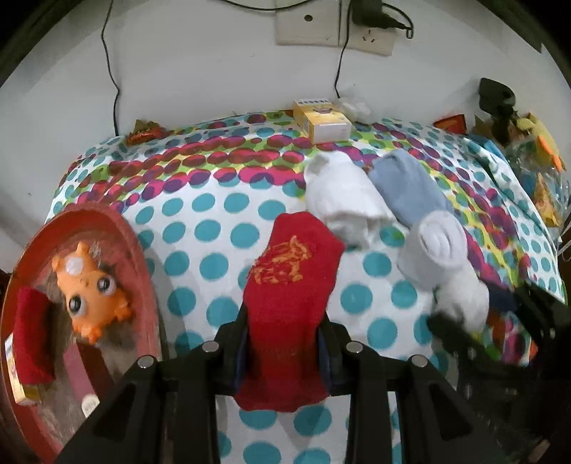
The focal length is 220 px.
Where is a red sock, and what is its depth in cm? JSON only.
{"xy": [289, 296], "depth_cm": 9.1}
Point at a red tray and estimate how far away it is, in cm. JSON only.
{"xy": [141, 264], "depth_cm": 12.3}
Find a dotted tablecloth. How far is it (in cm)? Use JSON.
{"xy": [200, 228], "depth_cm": 18.2}
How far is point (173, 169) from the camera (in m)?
0.229
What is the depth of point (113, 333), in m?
0.130
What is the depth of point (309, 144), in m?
0.243
